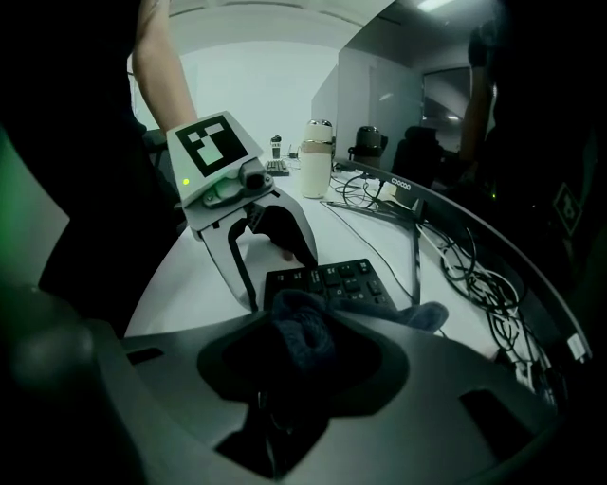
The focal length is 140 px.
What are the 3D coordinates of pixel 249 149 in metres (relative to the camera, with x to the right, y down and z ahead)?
(-0.053, -0.088, 0.120)

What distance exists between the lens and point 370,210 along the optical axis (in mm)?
317

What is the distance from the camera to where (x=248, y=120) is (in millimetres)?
1254

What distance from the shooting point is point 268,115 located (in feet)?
3.980

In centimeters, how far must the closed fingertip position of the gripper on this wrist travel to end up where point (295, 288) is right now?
3.8

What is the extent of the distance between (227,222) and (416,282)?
0.241m

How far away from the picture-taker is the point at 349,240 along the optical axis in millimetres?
247

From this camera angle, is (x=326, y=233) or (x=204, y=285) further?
(x=326, y=233)

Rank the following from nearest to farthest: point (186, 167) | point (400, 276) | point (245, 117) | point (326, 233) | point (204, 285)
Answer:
1. point (186, 167)
2. point (204, 285)
3. point (400, 276)
4. point (326, 233)
5. point (245, 117)

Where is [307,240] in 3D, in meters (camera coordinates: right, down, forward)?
(0.004, 0.000, 0.168)

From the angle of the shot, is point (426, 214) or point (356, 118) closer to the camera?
point (356, 118)

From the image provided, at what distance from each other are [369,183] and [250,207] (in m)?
0.544

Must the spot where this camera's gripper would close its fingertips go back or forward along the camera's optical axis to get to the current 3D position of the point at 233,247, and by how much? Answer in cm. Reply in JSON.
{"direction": "forward", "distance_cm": 2.3}

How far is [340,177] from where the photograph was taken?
24.04 inches

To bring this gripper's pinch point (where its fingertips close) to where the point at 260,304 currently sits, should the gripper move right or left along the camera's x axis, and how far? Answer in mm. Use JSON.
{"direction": "left", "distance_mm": 42}

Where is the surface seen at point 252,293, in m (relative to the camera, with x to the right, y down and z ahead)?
(-0.049, 0.050, 0.125)

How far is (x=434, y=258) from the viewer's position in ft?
0.688

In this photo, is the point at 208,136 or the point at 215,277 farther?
the point at 215,277

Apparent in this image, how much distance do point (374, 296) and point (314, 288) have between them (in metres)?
0.061

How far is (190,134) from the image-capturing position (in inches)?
3.39

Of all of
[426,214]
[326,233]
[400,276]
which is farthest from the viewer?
[426,214]

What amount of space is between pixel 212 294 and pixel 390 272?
240mm

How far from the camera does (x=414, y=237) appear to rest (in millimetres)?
219

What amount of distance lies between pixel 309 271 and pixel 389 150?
9.62 inches

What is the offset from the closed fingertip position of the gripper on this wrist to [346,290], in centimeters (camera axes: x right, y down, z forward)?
(5.0, -0.2, 3.1)

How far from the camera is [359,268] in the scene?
159mm

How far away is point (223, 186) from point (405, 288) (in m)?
0.247
